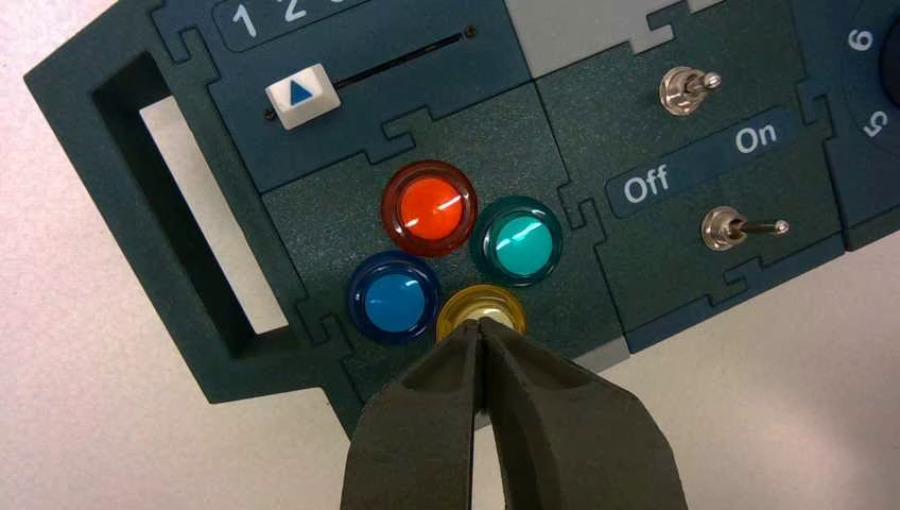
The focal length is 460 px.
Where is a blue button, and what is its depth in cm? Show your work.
Pixel: (394, 299)
Endpoints: (377, 342), (408, 255)
Size in pixels = sqrt((408 - 377)**2 + (342 - 255)**2) = 92 px
Real size ~ 3.2 cm
Distance = focal length * real size / size in pixels = 460 * 3.2 / 92 = 16.0 cm
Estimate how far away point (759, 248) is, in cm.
17.9
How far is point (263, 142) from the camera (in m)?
0.15
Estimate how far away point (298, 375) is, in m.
0.16
